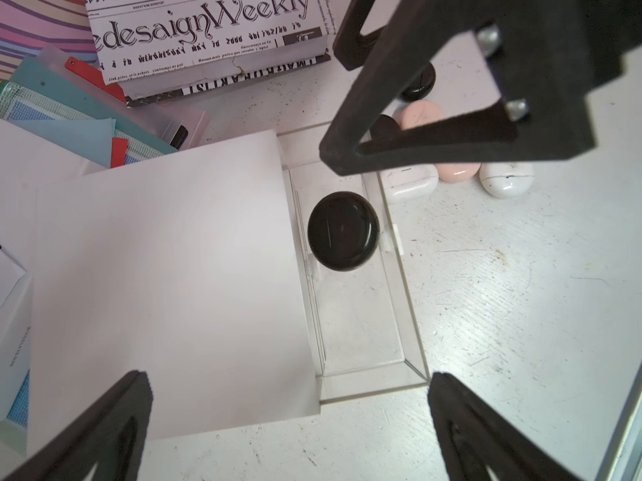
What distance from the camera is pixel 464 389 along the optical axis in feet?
0.293

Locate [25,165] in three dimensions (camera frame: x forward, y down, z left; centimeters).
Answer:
(23.7, -6.8, 28.5)

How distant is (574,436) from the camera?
10.38 inches

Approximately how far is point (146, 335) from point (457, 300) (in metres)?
0.275

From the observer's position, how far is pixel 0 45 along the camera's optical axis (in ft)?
0.937

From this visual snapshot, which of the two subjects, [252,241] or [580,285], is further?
[580,285]

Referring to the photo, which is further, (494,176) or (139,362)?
(494,176)

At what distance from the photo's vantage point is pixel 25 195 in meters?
0.234

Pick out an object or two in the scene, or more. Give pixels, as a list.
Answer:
- clear drawer (363, 332)

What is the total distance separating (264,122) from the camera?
32.8 cm

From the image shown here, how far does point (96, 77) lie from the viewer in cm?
30.6

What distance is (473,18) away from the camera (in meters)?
0.069

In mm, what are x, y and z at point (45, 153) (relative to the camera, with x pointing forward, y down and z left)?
(239, -79, 266)

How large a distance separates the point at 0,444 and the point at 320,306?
14.78 inches

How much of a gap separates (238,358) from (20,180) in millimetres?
284

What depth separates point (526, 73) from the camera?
2.90 inches

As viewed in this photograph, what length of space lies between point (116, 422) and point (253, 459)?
25.1 centimetres
